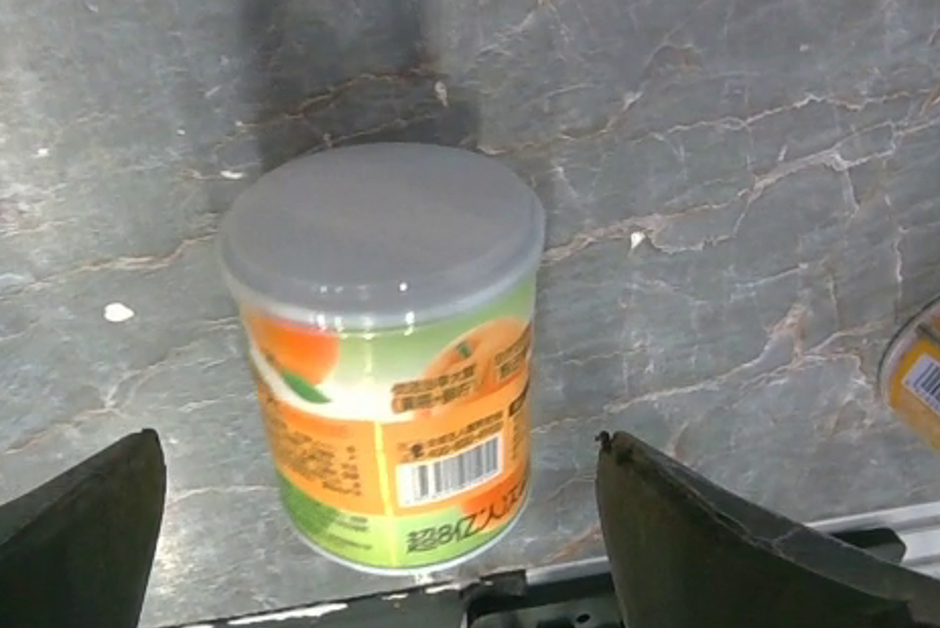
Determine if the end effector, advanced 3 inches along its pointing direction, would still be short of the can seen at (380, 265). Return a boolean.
false
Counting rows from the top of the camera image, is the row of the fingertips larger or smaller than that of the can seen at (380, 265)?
larger
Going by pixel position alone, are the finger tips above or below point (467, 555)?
above
